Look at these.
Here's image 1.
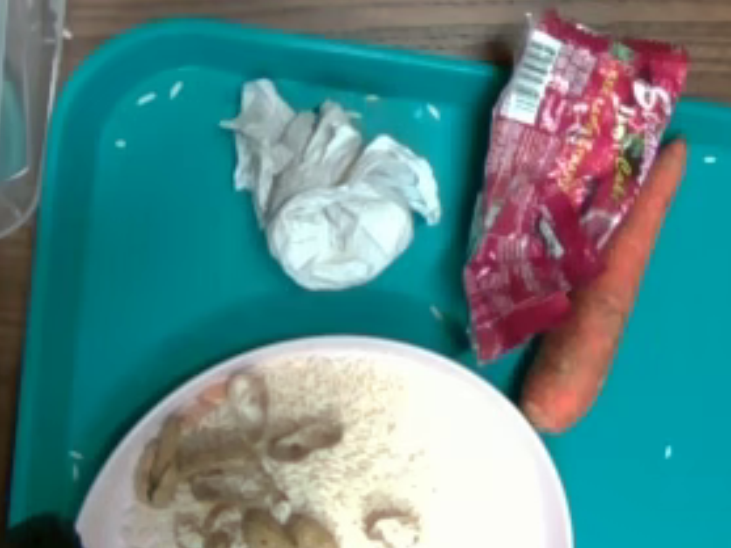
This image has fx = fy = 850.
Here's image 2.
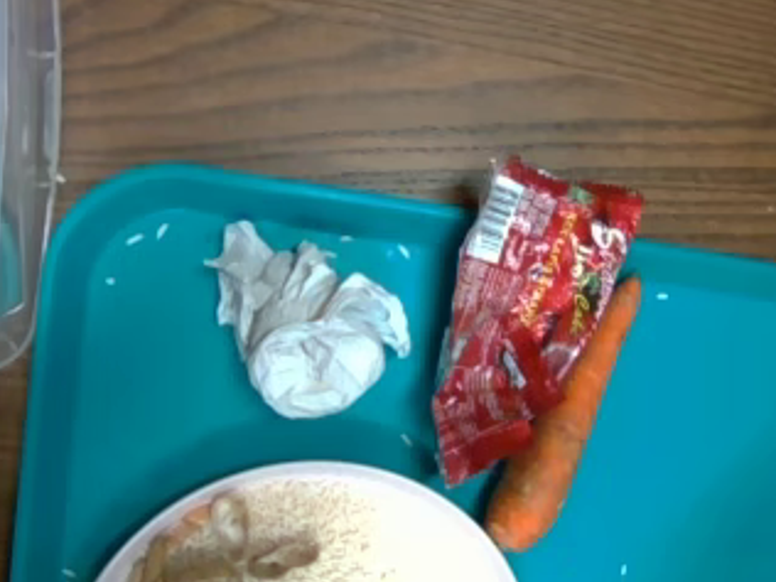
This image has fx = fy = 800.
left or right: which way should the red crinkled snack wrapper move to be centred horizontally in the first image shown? left
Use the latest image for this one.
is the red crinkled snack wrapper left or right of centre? right
